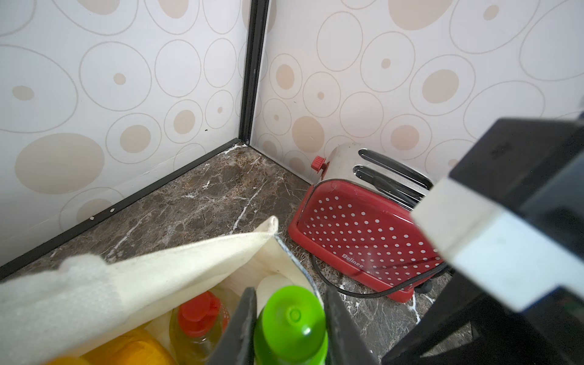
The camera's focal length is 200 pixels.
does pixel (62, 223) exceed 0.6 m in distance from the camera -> No
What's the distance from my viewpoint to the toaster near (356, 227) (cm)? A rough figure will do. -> Around 35 cm
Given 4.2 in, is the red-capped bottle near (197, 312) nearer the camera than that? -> No
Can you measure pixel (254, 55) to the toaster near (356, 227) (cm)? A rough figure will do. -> Around 48 cm
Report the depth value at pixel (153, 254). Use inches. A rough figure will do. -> Around 4 in
